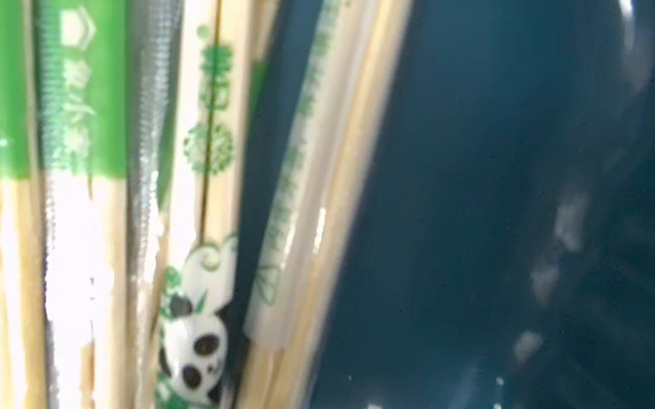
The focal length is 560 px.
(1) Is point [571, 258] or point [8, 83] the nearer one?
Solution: Point [8, 83].
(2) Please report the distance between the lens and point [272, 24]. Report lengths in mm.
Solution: 84mm.
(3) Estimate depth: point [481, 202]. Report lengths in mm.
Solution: 102mm.
